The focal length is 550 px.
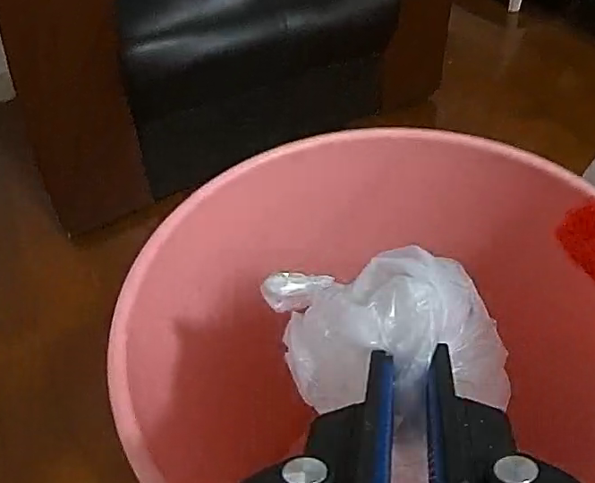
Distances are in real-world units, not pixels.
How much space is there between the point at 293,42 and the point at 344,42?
0.112 m

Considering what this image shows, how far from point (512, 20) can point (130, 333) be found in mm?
1881

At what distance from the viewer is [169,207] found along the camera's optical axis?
41.09 inches

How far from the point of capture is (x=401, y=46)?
111.4 cm

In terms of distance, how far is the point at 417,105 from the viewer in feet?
4.198

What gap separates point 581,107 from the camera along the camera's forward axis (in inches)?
50.43

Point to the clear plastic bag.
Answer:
(395, 325)

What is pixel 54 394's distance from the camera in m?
0.770

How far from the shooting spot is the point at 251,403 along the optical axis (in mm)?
287

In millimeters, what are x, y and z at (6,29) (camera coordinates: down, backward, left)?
(-299, -692, 446)

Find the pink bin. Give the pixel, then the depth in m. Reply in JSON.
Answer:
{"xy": [244, 259], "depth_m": 0.270}

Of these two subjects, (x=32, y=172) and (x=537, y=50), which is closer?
(x=32, y=172)

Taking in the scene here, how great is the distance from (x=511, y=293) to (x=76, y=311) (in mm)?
780

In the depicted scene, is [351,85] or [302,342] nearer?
[302,342]

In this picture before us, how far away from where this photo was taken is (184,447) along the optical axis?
202 mm

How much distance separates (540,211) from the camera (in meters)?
0.249

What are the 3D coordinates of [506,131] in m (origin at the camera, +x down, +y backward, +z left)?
(-0.260, -1.202, -0.484)

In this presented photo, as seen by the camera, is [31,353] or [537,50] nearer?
[31,353]

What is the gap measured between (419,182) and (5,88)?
152.7cm
